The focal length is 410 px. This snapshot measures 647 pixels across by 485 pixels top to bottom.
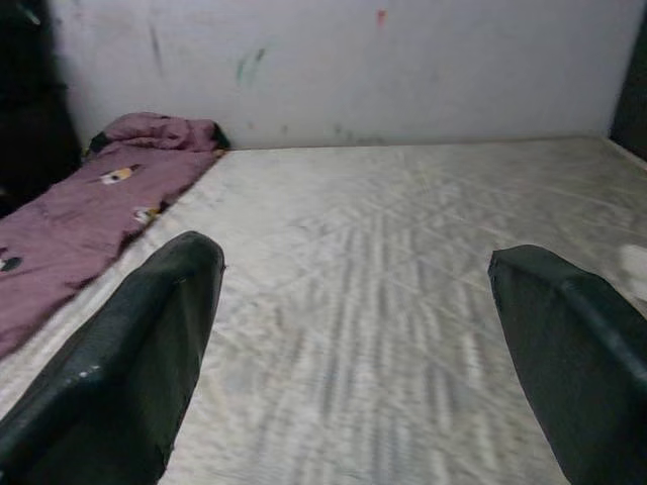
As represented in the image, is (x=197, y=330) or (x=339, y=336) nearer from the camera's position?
(x=197, y=330)

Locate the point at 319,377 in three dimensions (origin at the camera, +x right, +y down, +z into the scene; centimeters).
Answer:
(-0.7, 19.5, 58.7)

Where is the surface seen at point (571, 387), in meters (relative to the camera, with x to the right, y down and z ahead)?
(0.043, 0.026, 0.072)

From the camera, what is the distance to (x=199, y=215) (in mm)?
1048

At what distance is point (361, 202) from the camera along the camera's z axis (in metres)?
1.030

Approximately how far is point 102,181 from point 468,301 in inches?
43.04

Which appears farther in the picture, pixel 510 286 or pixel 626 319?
pixel 510 286

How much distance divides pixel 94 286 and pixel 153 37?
900 mm

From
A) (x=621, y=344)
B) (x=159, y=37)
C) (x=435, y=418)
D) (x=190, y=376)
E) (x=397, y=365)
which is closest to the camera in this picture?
(x=621, y=344)

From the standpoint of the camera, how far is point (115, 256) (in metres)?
0.907

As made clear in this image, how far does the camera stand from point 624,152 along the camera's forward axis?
116.4cm

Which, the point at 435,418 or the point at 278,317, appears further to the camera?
the point at 278,317

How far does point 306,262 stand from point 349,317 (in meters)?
0.184

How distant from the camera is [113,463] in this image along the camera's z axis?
0.199 ft

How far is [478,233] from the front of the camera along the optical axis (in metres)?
0.872

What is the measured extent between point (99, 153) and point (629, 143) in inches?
65.56

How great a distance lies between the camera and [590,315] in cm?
6.8

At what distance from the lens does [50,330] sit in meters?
0.731

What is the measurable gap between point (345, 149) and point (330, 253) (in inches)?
24.37

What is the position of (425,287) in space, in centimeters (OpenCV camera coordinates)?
(17.9, 8.5, 73.6)

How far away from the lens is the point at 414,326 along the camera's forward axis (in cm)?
65.5

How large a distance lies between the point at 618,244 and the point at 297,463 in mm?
731

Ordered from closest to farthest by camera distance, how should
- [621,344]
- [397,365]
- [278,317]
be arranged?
[621,344], [397,365], [278,317]
